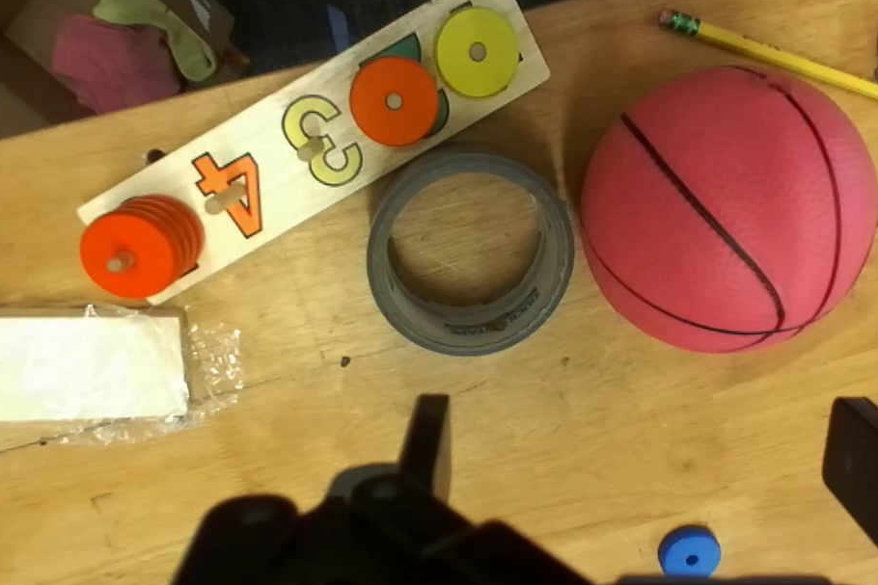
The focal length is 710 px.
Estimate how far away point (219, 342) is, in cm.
35.5
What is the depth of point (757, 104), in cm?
25.4
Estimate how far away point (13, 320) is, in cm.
32.5
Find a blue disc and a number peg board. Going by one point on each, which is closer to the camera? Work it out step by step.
Blue disc: at (691, 551), depth ≈ 43.5 cm
Number peg board: at (278, 199), depth ≈ 32.8 cm
Compare the depths: 32.8 < 43.5
Closer: number peg board
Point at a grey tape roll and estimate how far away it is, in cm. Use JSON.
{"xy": [505, 321], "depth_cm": 33.9}
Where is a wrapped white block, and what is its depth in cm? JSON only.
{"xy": [33, 368], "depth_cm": 33.3}
